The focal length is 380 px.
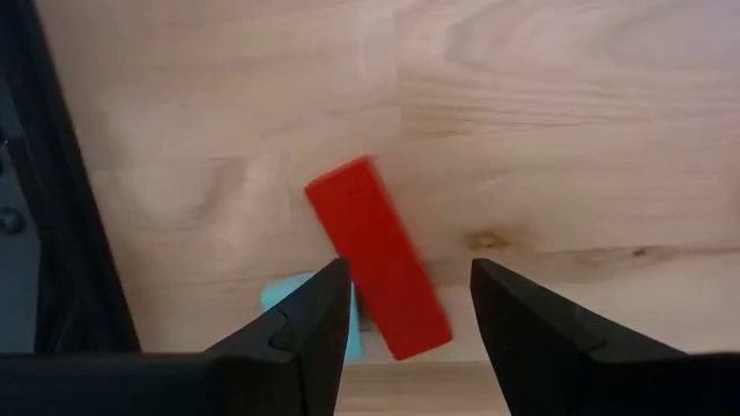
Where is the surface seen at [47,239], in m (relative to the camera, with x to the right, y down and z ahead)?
(-0.126, 0.011, 0.144)

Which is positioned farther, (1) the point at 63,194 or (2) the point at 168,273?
(2) the point at 168,273

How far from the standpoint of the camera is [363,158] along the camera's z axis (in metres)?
0.13

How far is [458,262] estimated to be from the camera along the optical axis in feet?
0.49

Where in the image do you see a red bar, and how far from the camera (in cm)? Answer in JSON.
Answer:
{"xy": [376, 257], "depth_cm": 13.7}

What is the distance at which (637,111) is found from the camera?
0.415ft

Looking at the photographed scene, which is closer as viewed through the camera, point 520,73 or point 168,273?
point 520,73

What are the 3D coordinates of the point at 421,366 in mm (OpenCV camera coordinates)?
(21, 68, 164)

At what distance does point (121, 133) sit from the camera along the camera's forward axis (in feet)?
0.48

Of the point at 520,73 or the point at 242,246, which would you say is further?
the point at 242,246

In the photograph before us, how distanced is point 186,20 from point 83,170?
75 millimetres

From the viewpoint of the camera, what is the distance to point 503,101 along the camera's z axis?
0.427 ft

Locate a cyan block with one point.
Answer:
(281, 290)

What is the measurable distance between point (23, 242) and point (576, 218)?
0.21m

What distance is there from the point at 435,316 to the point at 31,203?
155 millimetres

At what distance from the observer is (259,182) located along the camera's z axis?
14.7 cm

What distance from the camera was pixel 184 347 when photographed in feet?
0.57

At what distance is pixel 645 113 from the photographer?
126mm

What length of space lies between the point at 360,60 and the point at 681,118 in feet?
0.37
